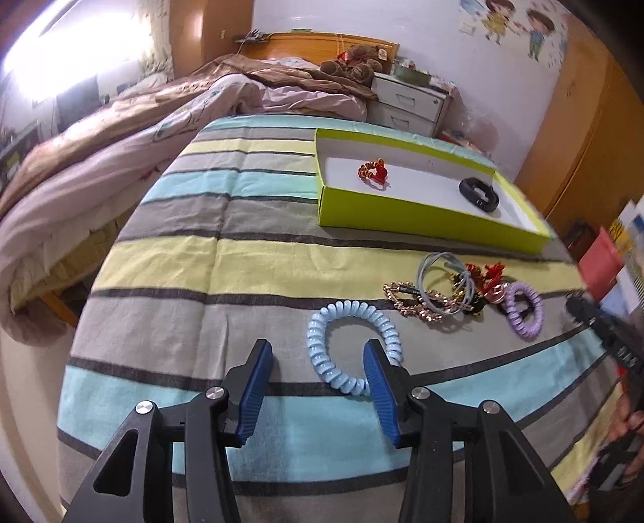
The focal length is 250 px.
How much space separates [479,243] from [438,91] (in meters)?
1.259

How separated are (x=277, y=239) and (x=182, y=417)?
5.19 inches

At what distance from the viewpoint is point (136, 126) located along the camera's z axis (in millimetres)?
471

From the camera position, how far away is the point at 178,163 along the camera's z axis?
23.1cm

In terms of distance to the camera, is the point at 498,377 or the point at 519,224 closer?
the point at 498,377

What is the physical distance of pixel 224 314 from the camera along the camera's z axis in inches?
5.20

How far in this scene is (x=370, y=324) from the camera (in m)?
0.143

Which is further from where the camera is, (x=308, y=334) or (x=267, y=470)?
(x=308, y=334)

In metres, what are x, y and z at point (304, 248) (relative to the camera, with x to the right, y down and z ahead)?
(-0.010, -0.023, 0.170)

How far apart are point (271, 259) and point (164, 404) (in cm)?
11.0

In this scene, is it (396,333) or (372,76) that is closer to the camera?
(396,333)

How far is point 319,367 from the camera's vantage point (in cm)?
11.9

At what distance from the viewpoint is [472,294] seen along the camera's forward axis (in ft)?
0.483

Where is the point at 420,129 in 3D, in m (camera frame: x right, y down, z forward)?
(0.533, -0.805, 1.046)

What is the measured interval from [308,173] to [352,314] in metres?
0.164

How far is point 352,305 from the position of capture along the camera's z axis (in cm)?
14.2

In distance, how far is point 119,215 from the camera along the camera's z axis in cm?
43.1
